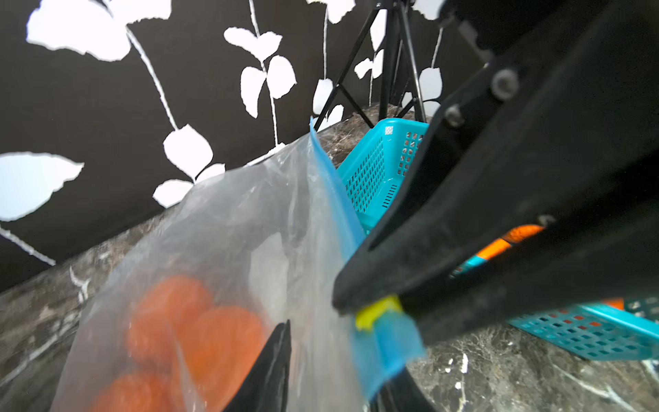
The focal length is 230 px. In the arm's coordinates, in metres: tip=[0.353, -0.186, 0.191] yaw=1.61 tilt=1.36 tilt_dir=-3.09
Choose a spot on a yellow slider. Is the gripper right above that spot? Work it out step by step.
Yellow slider: at (378, 313)
Spot straight below the gripper: below the image
Error right in the image: about 0.014 m
Error up in the image: about -0.017 m (measured parallel to the ground, though from here the point appears above the landing spot)
Image right, in the arm's axes = (cos(yaw), sin(yaw)) = (cos(1.61), sin(1.61)) = (-0.039, 0.999)
Image up, in the arm's axes = (-sin(yaw), cos(yaw)) = (-0.999, -0.039)
Move = error right * image right + error up * image up = 0.014 * (-0.039, 0.999) + (-0.017) * (-0.999, -0.039) = (0.016, 0.015) m
Target = tip + move = (0.353, -0.186) + (0.016, 0.015) = (0.369, -0.171) m
Length of the move = sqrt(0.016^2 + 0.015^2) = 0.022 m
Lined up (within 0.02 m)? 0.022 >= 0.02, so no
